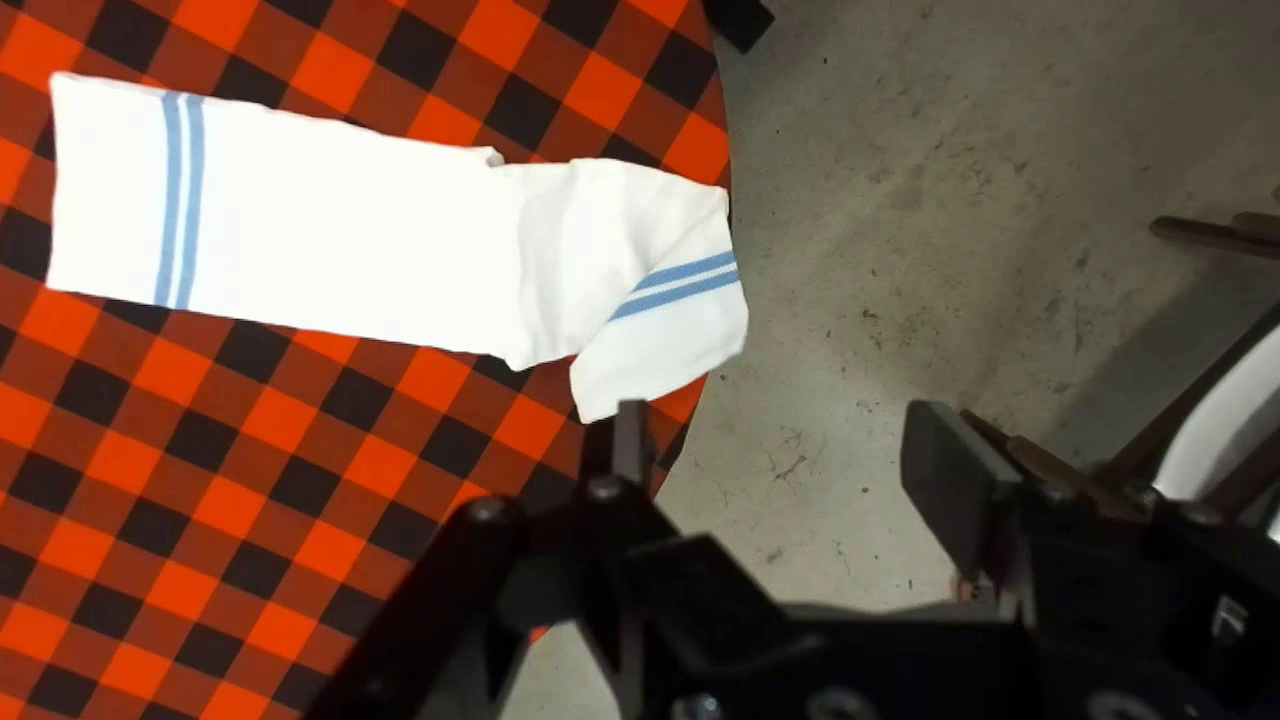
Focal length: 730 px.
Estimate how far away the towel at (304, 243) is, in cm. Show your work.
Real size ≈ 47.8 cm
Endpoints: (52, 204), (748, 314)
Apparent size = √((748 − 52)² + (314 − 204)²) = 705 px
Depth = focal length × real size ÷ apparent size = 730 × 47.8 ÷ 705 = 49.5 cm
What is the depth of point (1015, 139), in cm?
132.3
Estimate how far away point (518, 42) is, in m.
0.498
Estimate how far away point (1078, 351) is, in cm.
143.0
